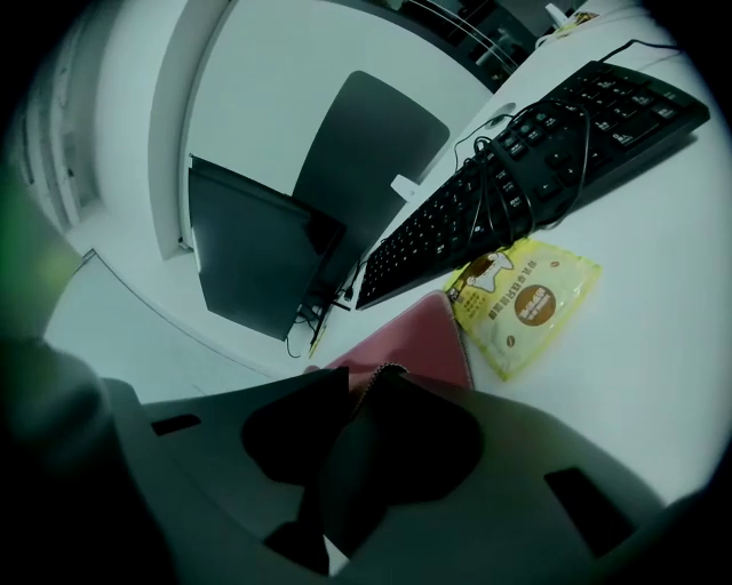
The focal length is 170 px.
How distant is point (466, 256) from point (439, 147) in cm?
32.9

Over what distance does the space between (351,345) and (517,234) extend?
0.954 feet

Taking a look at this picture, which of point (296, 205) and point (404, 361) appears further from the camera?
point (296, 205)

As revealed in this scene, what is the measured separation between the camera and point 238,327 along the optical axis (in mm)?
797

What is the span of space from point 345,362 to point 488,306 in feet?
0.804

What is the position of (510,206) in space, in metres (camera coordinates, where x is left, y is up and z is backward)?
(-0.109, 0.061, -0.101)

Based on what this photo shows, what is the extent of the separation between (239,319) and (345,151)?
2.307 ft

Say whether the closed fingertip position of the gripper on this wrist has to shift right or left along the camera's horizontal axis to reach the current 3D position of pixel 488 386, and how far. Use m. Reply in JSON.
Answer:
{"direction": "right", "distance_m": 0.081}

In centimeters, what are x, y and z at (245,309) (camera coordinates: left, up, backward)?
(43.8, -8.3, -55.2)

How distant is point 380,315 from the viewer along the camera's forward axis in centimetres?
26.0

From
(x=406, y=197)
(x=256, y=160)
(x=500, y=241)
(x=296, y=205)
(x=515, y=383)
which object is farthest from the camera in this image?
(x=256, y=160)

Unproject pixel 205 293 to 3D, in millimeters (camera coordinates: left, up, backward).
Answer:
(585, -25, -497)

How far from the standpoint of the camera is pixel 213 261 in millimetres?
391

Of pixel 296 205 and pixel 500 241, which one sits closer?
pixel 500 241

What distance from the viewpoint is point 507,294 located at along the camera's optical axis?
9.6cm

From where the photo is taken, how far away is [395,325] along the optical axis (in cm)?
20.1

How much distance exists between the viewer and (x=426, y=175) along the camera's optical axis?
34.6 centimetres

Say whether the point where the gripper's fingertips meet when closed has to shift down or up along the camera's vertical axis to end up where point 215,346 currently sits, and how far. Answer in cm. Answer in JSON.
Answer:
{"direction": "down", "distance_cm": 24.8}

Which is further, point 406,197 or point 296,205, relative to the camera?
point 406,197

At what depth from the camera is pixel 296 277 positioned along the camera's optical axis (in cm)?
42.6

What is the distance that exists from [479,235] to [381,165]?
0.320m

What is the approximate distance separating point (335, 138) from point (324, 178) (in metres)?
0.094

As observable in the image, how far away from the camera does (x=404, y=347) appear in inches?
6.56

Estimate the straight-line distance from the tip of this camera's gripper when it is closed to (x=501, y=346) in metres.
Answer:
0.093

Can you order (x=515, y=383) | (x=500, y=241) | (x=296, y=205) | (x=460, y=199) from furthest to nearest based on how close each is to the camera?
(x=296, y=205), (x=460, y=199), (x=500, y=241), (x=515, y=383)

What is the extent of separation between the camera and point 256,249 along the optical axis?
1.203 feet

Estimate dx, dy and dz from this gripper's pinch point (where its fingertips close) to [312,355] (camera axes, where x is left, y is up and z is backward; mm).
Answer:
(185, -199, -478)
